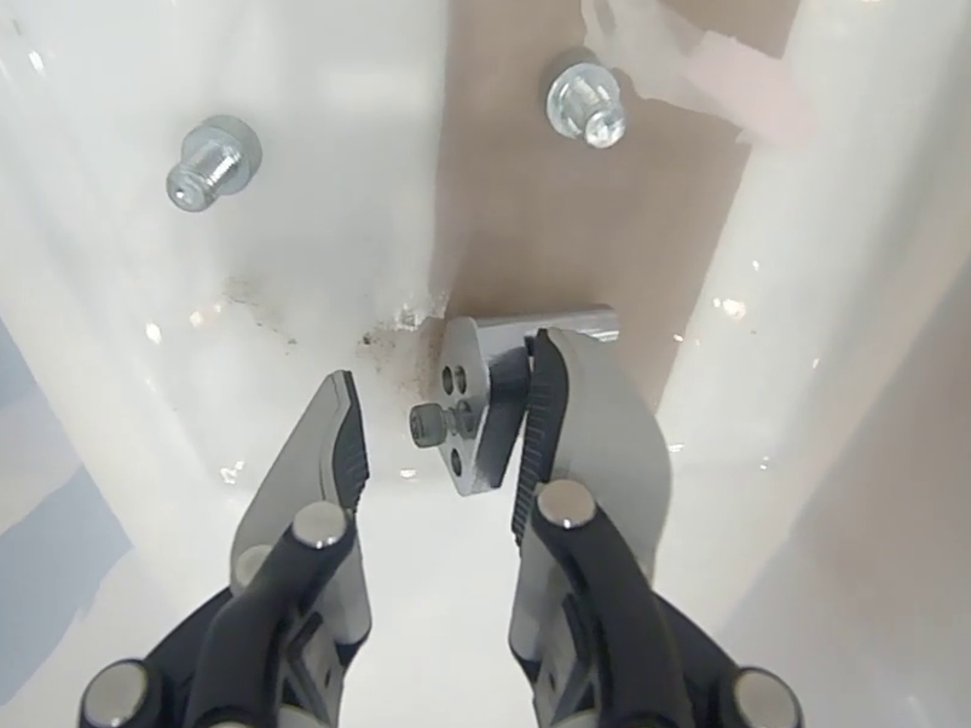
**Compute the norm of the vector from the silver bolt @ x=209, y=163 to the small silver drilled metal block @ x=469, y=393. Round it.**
7 cm

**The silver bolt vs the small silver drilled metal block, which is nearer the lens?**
the silver bolt

